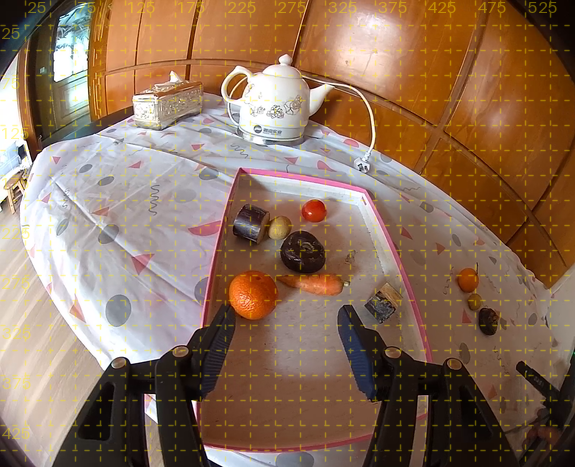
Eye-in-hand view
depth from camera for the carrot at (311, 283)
about 19.3 centimeters

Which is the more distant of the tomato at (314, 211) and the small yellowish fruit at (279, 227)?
the tomato

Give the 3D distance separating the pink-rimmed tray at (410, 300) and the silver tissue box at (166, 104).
about 58.1 centimeters

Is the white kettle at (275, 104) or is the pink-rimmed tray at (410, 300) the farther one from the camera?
the white kettle

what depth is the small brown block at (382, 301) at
about 17.7 centimeters

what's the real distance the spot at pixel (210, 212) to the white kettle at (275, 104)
about 25.2 centimeters

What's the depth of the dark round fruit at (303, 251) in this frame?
about 20.3 centimeters

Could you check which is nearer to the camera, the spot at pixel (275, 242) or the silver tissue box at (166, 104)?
the spot at pixel (275, 242)

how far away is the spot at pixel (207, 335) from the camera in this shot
about 8.6 centimeters

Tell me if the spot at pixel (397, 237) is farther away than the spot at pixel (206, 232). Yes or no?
yes

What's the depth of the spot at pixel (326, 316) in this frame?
about 19.0 centimeters

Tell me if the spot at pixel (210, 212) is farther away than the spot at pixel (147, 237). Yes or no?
yes

